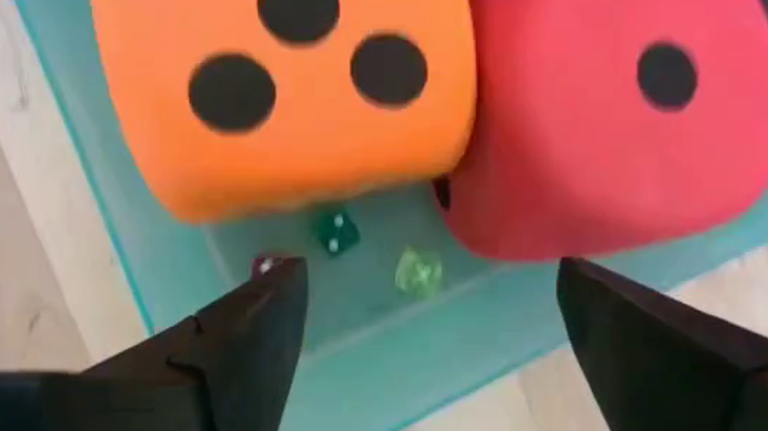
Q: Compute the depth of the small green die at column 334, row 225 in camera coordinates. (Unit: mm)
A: 171 millimetres
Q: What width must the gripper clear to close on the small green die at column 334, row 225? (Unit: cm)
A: 1.4 centimetres
